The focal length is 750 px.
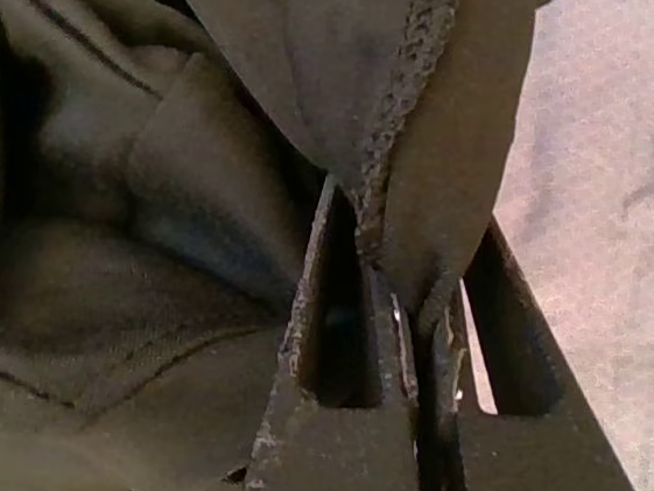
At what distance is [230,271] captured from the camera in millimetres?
147

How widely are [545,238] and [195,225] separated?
0.28m

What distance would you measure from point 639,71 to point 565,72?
0.136 ft

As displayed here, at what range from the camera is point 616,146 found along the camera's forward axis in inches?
15.56

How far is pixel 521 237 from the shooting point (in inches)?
15.43

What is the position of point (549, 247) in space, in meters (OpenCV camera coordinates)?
(0.116, 0.001, 0.394)

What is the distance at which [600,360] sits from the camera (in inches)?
15.66

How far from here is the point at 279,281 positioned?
5.62 inches

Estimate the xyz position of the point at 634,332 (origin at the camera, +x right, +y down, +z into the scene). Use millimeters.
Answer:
(162, 46, 399)

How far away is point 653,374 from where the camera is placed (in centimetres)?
40.1

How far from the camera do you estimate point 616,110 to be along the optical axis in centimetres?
39.4

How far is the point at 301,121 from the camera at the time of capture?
0.424 ft

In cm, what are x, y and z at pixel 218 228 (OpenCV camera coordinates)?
(-2.1, -0.3, 14.5)

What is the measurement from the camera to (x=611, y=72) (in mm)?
392
